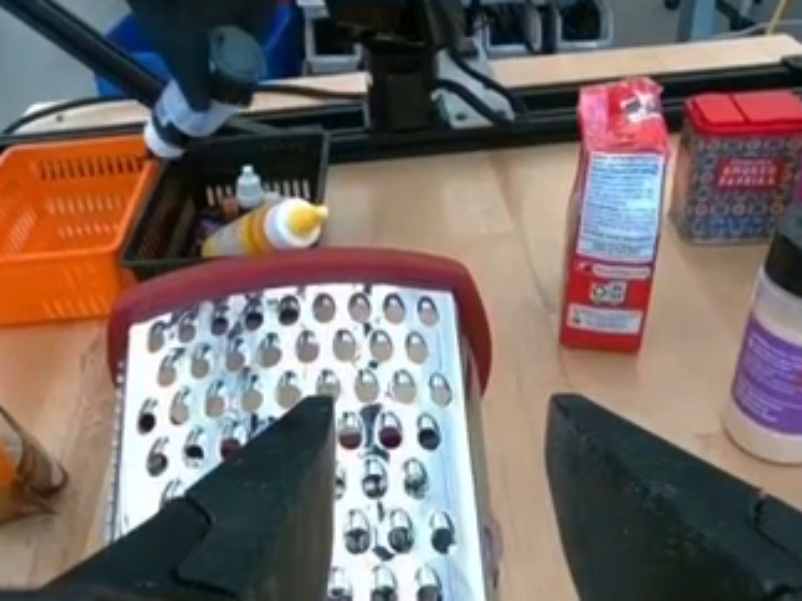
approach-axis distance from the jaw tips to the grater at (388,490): 115 mm
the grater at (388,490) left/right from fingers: Left: 2 mm
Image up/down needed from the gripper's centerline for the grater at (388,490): Down
